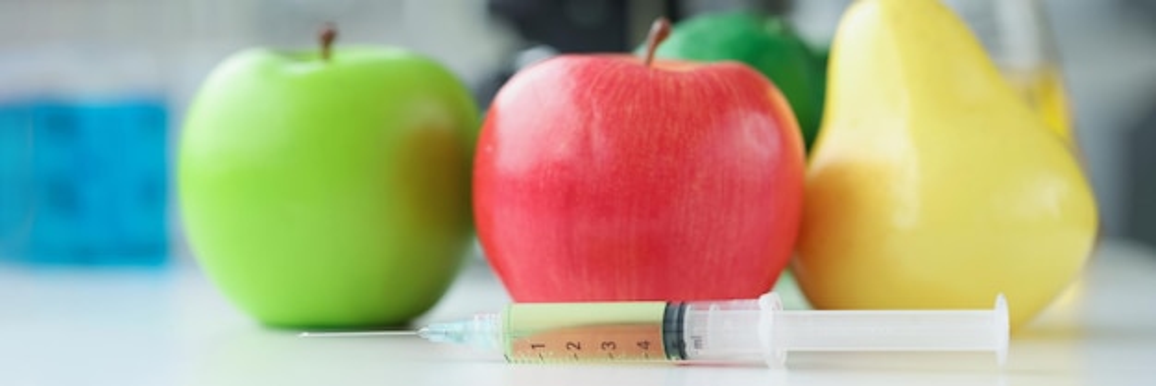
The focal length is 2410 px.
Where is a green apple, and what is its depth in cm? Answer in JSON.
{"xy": [329, 181], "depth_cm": 63.8}
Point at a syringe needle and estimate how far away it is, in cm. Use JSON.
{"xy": [357, 333], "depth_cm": 57.6}
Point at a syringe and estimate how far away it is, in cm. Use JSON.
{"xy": [711, 331], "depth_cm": 57.5}
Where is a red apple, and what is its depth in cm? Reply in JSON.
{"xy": [638, 180], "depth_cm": 59.9}
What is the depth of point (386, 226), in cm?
64.3
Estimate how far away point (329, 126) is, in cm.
63.8
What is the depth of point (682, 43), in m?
0.721
